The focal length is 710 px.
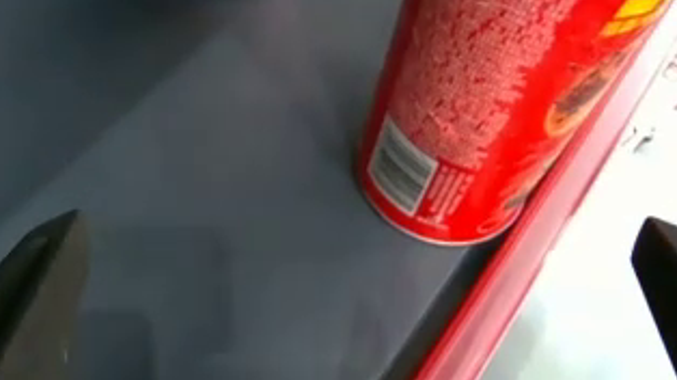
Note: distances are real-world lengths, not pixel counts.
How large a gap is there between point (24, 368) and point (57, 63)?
21.2 cm

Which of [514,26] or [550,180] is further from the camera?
[550,180]

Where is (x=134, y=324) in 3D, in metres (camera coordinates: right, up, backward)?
(-0.066, -0.044, -0.225)

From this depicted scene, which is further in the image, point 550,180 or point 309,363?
point 550,180

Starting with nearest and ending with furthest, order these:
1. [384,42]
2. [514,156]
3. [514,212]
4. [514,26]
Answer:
[514,26]
[514,156]
[514,212]
[384,42]

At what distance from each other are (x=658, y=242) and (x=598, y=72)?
3.45 inches

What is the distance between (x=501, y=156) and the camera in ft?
0.718

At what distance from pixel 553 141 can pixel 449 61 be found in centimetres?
4.5

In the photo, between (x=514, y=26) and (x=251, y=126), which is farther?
(x=251, y=126)

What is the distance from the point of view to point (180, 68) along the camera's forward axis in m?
0.287

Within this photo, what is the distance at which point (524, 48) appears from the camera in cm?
18.5

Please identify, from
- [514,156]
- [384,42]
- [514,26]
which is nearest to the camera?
[514,26]

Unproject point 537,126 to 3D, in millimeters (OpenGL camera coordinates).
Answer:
(57, 18, -209)

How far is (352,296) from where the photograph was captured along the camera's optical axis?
24.0 centimetres

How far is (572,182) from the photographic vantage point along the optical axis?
0.300 metres

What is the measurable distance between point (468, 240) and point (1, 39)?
0.647 feet

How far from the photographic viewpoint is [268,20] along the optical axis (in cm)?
30.7

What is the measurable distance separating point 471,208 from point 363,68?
0.088 metres

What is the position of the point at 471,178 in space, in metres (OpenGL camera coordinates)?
(0.042, 0.003, -0.227)

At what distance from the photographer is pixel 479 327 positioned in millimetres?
257

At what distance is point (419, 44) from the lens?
20.7 centimetres

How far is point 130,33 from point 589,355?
1.186 meters

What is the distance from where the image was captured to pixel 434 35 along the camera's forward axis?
0.200 meters
